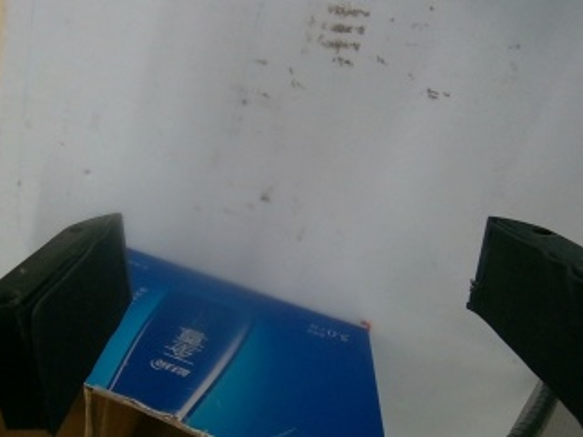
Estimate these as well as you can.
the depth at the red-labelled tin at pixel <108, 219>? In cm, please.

Not in the image

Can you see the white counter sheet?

Yes

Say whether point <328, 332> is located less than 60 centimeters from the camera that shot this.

Yes

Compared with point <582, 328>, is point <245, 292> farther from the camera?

Yes

